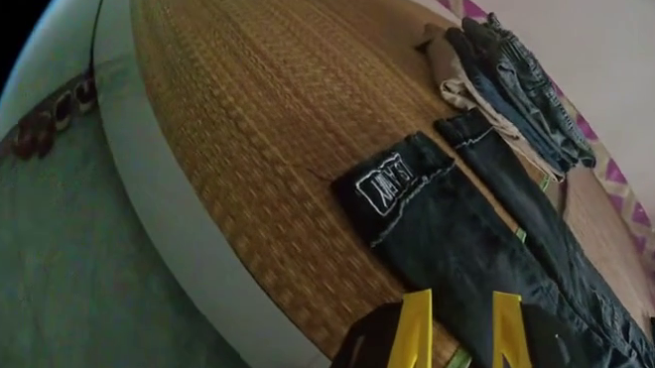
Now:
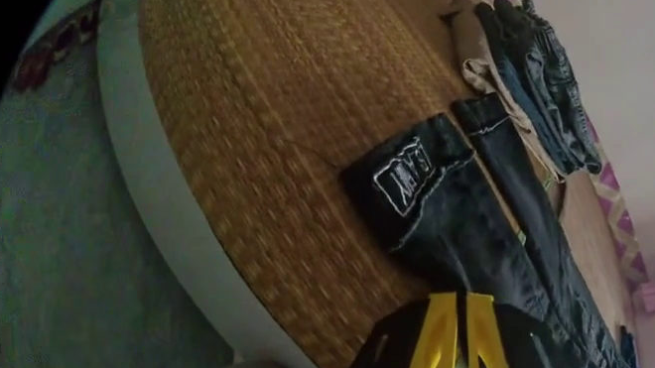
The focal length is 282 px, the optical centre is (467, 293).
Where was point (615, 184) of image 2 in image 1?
[622, 178]
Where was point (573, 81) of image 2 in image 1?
[548, 83]
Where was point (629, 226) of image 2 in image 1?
[644, 218]
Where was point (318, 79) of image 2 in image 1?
[308, 119]
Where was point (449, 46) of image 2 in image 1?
[426, 73]
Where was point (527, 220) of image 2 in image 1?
[525, 218]
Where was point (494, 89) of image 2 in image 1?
[475, 104]
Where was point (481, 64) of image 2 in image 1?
[457, 84]
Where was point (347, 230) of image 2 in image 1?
[345, 235]
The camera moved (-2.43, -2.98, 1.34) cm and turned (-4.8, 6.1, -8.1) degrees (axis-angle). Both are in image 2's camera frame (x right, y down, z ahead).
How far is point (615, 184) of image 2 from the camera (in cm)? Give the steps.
In image 1: (622, 178)
Lens distortion: too large to triangulate
Depth ≈ 177.0 cm
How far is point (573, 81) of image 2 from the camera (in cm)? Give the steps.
In image 1: (548, 83)
Lens distortion: too large to triangulate
Depth ≈ 38.3 cm
